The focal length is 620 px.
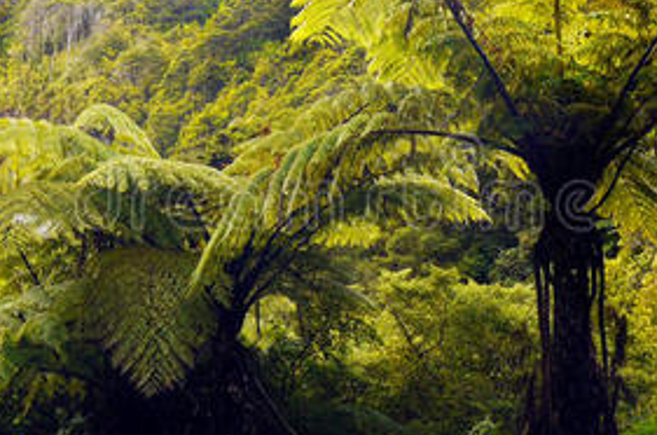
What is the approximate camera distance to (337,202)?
368 cm

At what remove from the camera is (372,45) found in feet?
11.1

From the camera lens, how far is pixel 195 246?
13.0ft

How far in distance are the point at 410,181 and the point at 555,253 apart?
113cm

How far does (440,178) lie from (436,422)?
1.95m

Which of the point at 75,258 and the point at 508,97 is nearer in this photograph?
the point at 508,97

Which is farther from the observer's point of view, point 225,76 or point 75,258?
point 225,76

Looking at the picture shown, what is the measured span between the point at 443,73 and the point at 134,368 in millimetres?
2220

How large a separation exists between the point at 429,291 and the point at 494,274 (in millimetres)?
5158

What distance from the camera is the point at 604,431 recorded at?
9.89ft

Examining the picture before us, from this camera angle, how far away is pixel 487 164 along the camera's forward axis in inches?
156

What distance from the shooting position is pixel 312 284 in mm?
4164

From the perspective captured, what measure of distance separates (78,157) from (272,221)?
164 cm

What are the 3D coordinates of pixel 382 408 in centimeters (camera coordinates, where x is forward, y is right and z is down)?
(503, 44, 151)

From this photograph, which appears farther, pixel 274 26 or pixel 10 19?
pixel 10 19

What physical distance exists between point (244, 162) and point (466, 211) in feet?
4.89

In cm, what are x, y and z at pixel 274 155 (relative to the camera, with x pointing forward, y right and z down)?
(399, -34, -41)

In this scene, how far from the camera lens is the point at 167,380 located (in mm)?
3011

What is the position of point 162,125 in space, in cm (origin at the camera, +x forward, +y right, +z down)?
(2197, -588, -335)

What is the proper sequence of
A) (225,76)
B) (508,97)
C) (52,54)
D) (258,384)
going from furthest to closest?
(52,54) > (225,76) > (258,384) > (508,97)

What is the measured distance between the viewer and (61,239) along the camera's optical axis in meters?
3.93

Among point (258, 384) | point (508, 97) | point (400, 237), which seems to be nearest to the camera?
point (508, 97)

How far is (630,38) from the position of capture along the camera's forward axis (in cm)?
290
